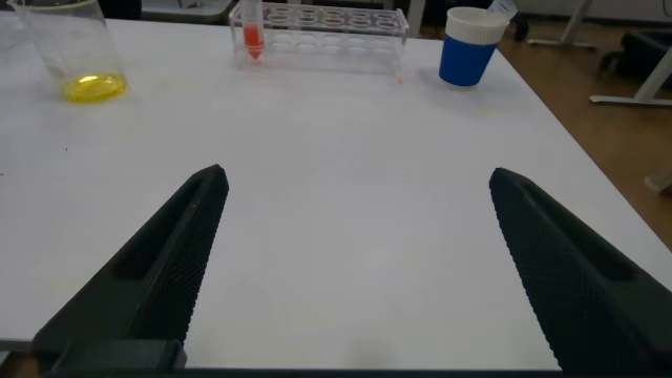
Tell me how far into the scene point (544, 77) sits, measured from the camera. Around 2.272 m
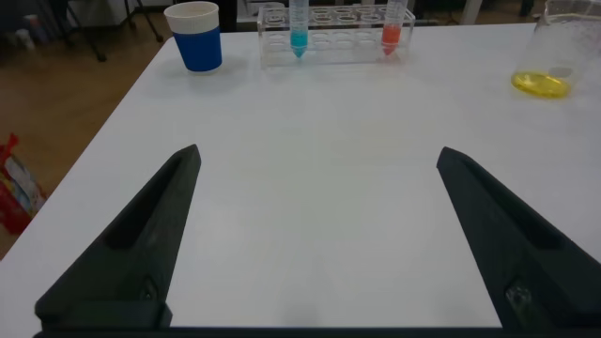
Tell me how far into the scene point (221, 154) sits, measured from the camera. Around 0.343 m
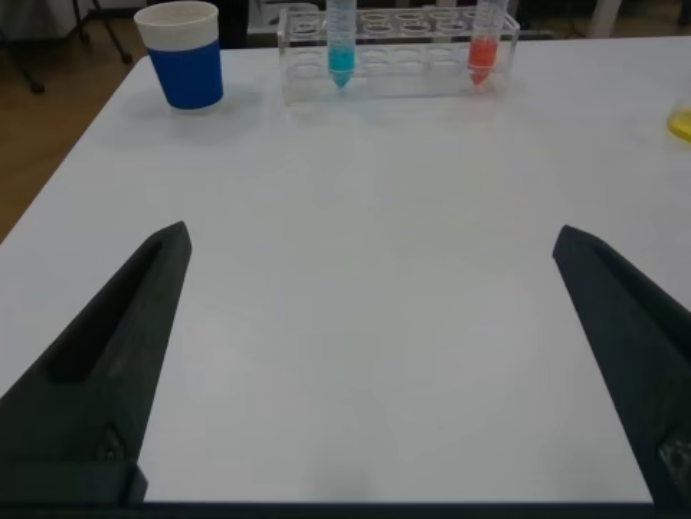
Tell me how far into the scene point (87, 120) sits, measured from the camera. Around 2.002 m
